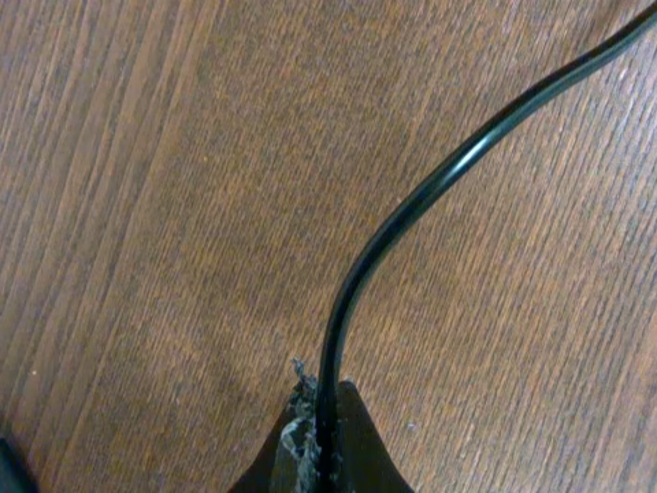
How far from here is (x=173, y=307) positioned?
12.9 centimetres

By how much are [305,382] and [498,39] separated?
0.318 ft

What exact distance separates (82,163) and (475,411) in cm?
13.2

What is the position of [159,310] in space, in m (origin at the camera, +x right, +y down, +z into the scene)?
(-0.049, 0.019, 0.130)

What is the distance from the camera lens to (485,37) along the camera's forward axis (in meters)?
0.108

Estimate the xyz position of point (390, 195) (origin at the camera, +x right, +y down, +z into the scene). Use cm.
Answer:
(1.6, -1.3, 11.4)

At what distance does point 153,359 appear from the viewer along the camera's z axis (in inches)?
5.15

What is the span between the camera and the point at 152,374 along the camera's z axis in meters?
0.131

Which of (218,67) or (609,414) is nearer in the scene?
(609,414)

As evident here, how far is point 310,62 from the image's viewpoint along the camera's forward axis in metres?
0.118

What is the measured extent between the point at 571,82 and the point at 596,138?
1.4 cm

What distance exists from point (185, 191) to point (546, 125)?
96 mm

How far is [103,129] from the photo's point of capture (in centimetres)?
13.3

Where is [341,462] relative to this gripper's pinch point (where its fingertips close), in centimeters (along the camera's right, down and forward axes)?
(0.1, -0.3, -3.2)

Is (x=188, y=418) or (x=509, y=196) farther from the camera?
(x=188, y=418)

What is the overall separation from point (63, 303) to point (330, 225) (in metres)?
0.088

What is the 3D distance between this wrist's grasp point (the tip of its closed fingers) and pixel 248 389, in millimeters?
37

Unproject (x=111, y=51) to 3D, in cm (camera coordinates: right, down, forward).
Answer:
(-6.4, -5.8, 13.1)

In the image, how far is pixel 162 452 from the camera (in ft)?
0.429

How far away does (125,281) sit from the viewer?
0.434 ft

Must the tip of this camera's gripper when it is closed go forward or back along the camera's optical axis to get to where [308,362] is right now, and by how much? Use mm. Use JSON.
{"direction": "forward", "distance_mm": 25}

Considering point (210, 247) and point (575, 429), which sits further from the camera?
point (210, 247)

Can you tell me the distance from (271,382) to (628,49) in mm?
121

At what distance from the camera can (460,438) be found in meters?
0.111

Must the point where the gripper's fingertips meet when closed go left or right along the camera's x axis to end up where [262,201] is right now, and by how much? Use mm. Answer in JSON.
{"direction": "left", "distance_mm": 18}
